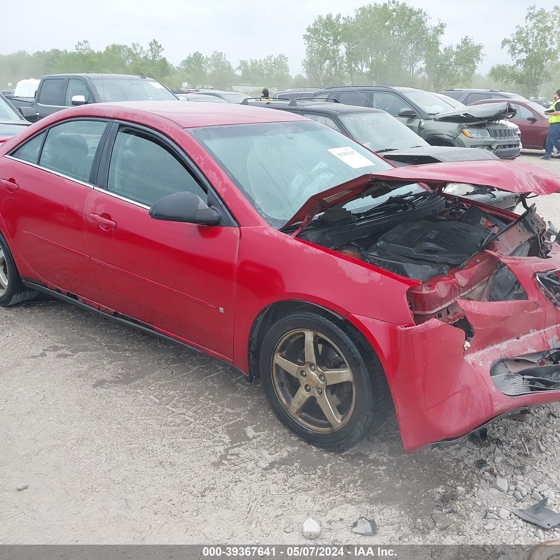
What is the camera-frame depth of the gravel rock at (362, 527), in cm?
240.8
